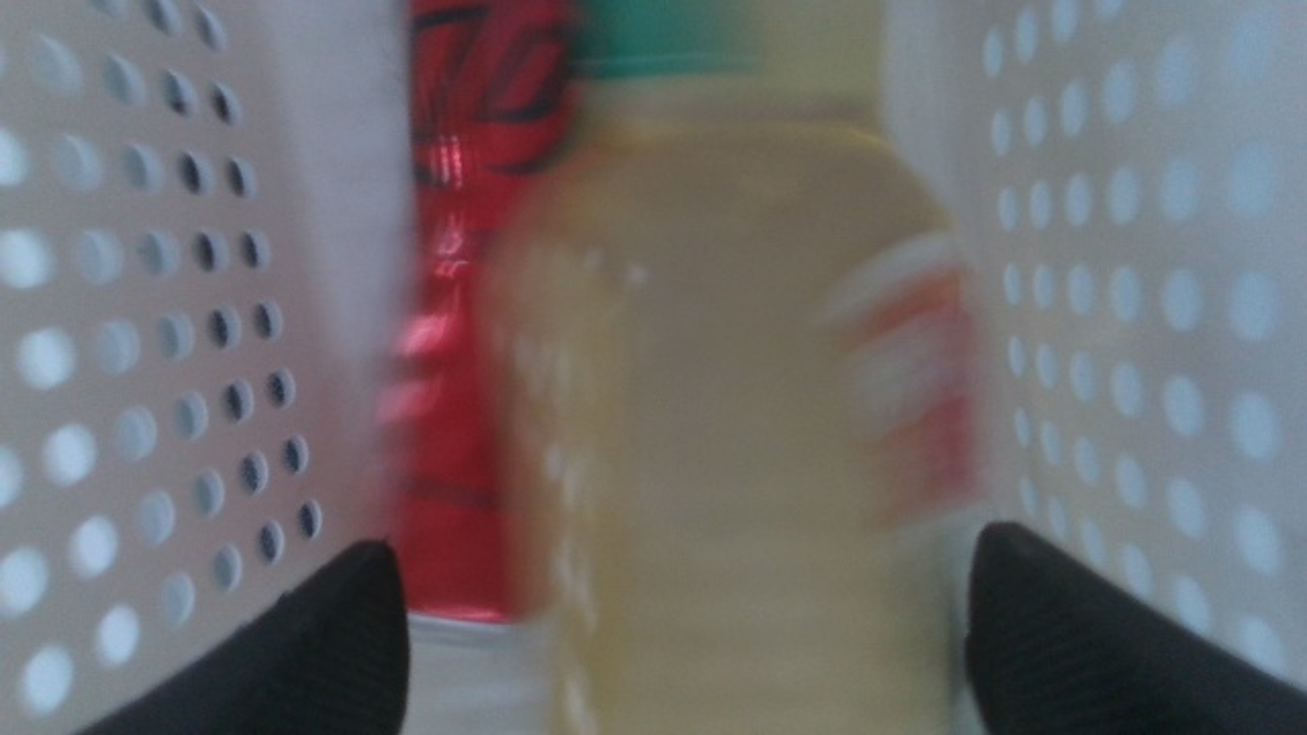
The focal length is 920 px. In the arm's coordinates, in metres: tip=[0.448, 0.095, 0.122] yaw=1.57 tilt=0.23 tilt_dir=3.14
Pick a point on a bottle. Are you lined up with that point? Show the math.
Bottle: pixel (746, 625)
Where the gripper would land: (674, 466)
Error right in the image ≈ 0.015 m
Error up in the image ≈ -0.036 m
Image right, in the arm's axes = (cos(yaw), sin(yaw)) = (cos(1.57), sin(1.57)) = (0.001, 1.000)
Image up, in the arm's axes = (-sin(yaw), cos(yaw)) = (-1.000, 0.001)
Move = error right × image right + error up × image up = 0.015 × (0.001, 1.000) + (-0.036) × (-1.000, 0.001) = (0.036, 0.015) m
Target = tip + move = (0.448, 0.095) + (0.036, 0.015) = (0.484, 0.110) m
Distance to move = √(0.036² + 0.015²) = 0.039 m
Lined up (within 0.02 m)? 0.039 ≥ 0.02, so no
